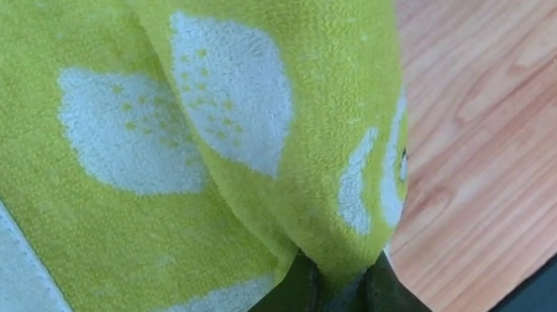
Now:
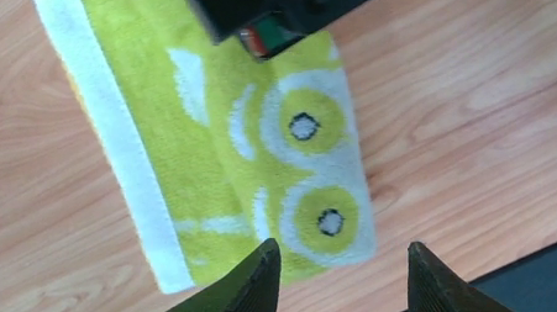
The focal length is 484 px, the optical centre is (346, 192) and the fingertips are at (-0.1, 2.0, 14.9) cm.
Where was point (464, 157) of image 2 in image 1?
[522, 126]
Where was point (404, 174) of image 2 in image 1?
[455, 167]
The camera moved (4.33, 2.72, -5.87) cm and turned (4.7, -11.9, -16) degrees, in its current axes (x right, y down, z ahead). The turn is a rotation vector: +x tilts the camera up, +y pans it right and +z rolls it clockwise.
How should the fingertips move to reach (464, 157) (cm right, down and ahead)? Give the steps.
Match in image 1: (522, 126)
Lens distortion: small
With the camera's turn undone = (522, 126) rotated by (-4.7, 11.9, 16) degrees = (652, 232)
Parallax in x = 652 - 464 = 188 px
Pixels from centre = 652 - 346 = 306 px
Depth = (focal length · move right - pixels from centre · move ahead) / parallax = (484 · 4.33 - 306 · (-5.87)) / 188 = (2095.72 - (-1796.22)) / 188 = 3891.94 / 188 = 20.7 cm
Right of the camera = (x - centre x) · depth / focal length = (464 - 346) · 20.7 / 484 = 5.0 cm
Down from the camera = (y - centre y) · depth / focal length = (157 - 192) · 20.7 / 484 = -1.5 cm
From the fingertips = (right, down, depth) - fingertips = (5.0, -1.5, 20.7) - (-0.1, 2.0, 14.9) = (5.1, -3.5, 5.8) cm
Would the fingertips close on that exact spot? no
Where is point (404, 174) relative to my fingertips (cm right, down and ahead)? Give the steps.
Match in image 1: (455, 167)
Lens distortion: small
With the camera's turn undone = (455, 167) rotated by (-4.7, 11.9, 16) degrees = (564, 254)
Parallax in x = 564 - 404 = 160 px
Pixels from centre = 564 - 346 = 218 px
Depth = (focal length · move right - pixels from centre · move ahead) / parallax = (484 · 4.33 - 218 · (-5.87)) / 160 = (2095.72 - (-1279.66)) / 160 = 3375.38 / 160 = 21.1 cm
Right of the camera = (x - centre x) · depth / focal length = (404 - 346) · 21.1 / 484 = 2.5 cm
Down from the camera = (y - centre y) · depth / focal length = (174 - 192) · 21.1 / 484 = -0.8 cm
From the fingertips = (right, down, depth) - fingertips = (2.5, -0.8, 21.1) - (-0.1, 2.0, 14.9) = (2.6, -2.8, 6.2) cm
Would the fingertips close on that exact spot? no
